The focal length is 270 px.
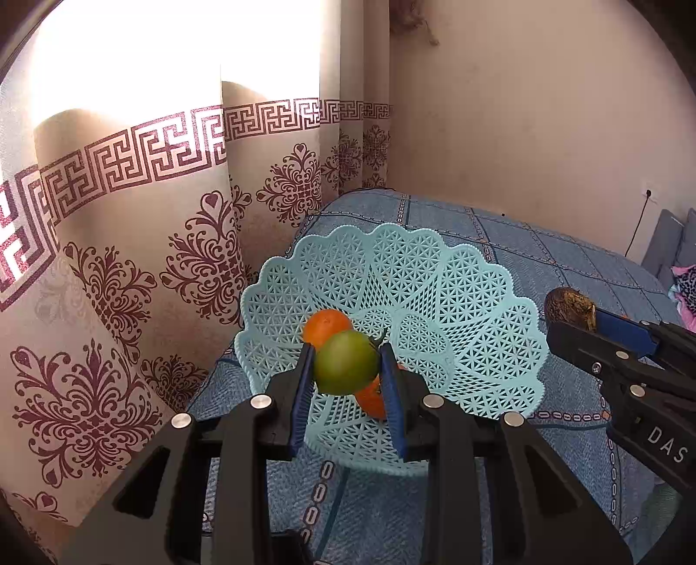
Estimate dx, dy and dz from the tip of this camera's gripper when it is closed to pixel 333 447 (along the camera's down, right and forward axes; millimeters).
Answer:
(45, -5, -15)

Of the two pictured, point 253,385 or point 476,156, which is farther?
point 476,156

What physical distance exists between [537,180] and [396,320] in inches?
47.58

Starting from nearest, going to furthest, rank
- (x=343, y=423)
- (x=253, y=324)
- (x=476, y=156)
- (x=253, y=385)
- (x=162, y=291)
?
(x=253, y=385), (x=343, y=423), (x=253, y=324), (x=162, y=291), (x=476, y=156)

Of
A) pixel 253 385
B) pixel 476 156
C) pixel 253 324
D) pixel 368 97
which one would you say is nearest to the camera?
pixel 253 385

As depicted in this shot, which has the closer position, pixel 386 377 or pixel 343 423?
pixel 386 377

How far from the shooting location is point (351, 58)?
428 millimetres

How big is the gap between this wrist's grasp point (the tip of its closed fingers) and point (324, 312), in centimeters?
6.9

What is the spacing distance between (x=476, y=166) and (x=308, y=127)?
0.971 meters

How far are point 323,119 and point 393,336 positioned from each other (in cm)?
42.2

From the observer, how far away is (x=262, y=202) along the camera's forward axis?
38.9cm

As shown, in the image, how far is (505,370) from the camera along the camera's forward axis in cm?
16.2

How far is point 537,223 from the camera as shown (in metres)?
1.043

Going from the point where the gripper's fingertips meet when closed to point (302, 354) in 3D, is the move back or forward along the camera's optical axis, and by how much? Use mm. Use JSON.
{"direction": "back", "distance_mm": 23}

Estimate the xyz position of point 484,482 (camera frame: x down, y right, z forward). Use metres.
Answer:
(0.128, 0.091, 0.120)

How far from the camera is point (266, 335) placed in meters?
0.177

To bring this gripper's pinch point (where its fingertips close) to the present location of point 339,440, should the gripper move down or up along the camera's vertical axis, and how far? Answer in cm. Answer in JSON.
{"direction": "down", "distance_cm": 4.9}

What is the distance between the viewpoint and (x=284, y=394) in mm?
86

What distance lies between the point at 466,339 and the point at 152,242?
28.3 centimetres

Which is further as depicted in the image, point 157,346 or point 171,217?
point 157,346

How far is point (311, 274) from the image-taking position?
233mm

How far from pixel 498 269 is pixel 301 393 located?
19.8 cm

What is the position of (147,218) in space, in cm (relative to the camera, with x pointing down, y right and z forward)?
(-5.5, -16.3, 17.2)

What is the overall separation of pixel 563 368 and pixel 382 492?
0.206 m

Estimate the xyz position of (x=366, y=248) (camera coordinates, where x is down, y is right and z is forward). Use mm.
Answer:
(-35, 20, 254)

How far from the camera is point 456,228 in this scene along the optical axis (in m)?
0.373

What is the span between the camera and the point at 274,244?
42.9 centimetres
